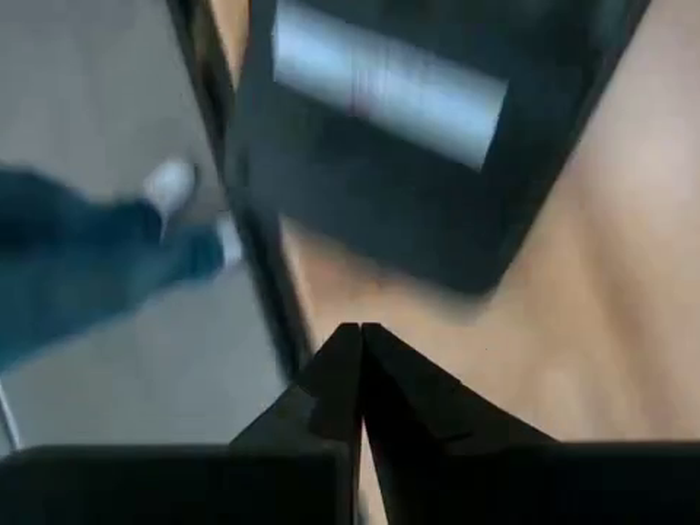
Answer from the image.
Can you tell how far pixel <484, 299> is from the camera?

0.175 metres

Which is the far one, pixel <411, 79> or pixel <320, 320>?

Pixel <320, 320>

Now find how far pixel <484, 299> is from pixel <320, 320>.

0.067 metres

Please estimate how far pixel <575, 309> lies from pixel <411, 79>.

0.097 metres

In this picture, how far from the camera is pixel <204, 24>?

0.196 metres

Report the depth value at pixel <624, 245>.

0.158 metres

